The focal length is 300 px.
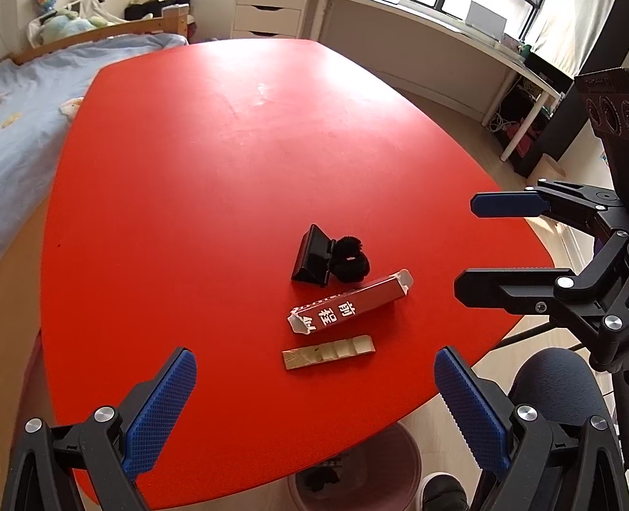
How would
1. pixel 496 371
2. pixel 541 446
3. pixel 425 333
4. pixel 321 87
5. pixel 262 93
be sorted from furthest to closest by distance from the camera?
pixel 496 371 → pixel 321 87 → pixel 262 93 → pixel 425 333 → pixel 541 446

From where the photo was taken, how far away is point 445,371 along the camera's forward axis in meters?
0.097

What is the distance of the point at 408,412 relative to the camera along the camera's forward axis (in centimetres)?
16.5

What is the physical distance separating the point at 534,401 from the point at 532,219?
1.388 m

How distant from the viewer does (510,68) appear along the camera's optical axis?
4.580 feet

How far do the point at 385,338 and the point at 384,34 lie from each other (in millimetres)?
2031

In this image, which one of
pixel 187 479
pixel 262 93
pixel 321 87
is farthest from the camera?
pixel 321 87

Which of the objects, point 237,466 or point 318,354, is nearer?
point 237,466

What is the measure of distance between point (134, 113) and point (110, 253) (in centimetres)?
23.1

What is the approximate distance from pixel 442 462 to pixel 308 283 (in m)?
0.665

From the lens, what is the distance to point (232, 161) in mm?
271

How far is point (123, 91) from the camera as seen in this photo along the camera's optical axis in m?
0.340

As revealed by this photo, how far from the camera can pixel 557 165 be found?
1.254m

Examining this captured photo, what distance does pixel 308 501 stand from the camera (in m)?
0.393

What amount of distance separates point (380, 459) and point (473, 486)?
1.148ft

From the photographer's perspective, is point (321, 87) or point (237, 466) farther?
point (321, 87)

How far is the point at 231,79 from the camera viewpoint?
0.388m

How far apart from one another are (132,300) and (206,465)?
118mm

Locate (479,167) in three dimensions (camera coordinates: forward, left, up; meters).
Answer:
(0.368, -0.239, 0.132)

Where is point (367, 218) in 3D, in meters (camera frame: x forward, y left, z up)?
(0.257, -0.047, 0.033)

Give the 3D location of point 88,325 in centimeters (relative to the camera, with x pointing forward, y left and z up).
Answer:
(15.5, 15.6, -4.6)

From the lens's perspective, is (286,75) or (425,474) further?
(425,474)

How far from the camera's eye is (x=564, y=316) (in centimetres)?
8.1
